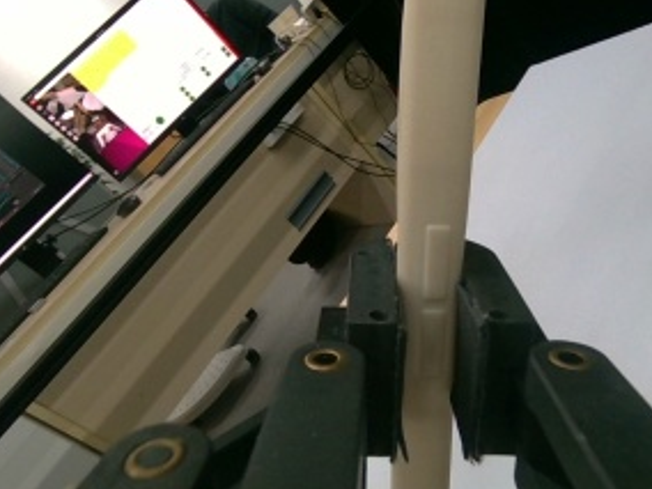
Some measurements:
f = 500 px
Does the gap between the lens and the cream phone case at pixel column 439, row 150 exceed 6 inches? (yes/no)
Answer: No
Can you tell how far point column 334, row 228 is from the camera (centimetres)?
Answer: 223.3 centimetres
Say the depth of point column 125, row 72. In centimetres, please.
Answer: 164.6 centimetres
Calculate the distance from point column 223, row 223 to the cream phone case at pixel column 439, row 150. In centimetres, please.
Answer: 142.9 centimetres
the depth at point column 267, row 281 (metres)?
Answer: 1.571 metres
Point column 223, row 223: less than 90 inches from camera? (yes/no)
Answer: Yes
